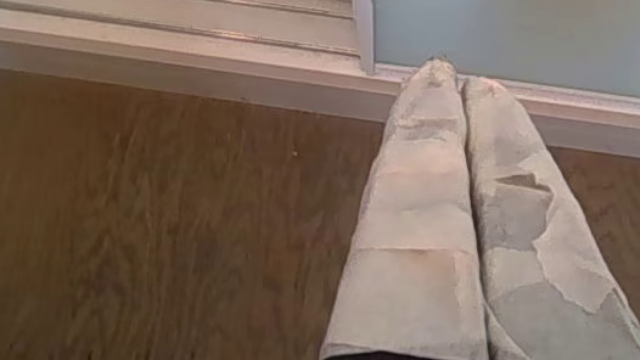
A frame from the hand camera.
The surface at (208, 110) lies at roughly 0.809 m from the camera.
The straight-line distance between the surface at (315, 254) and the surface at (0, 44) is 0.380 m.
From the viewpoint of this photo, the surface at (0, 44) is 0.803 m away.
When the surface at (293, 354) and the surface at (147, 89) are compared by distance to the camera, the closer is the surface at (293, 354).
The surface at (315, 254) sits 0.744 m from the camera.
